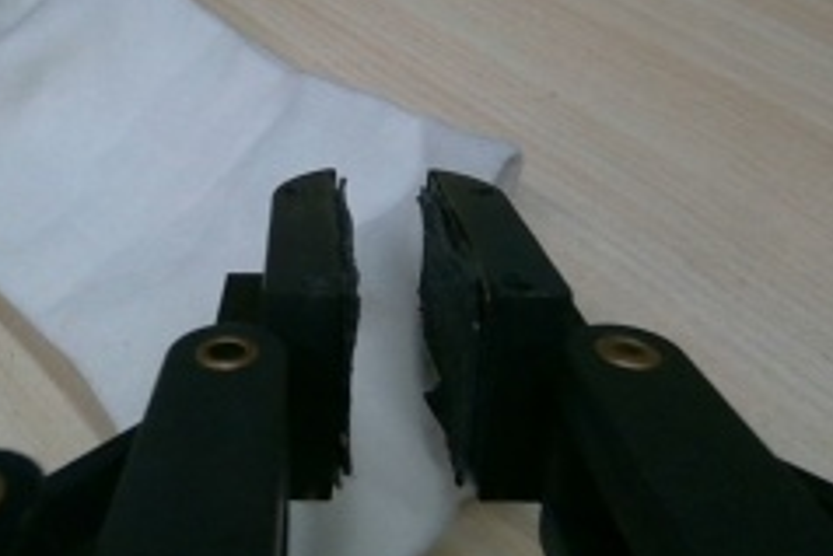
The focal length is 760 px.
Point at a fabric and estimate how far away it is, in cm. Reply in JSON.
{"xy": [85, 127], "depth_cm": 18.6}
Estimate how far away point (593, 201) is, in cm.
15.8
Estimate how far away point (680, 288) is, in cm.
14.6
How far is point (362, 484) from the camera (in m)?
0.11
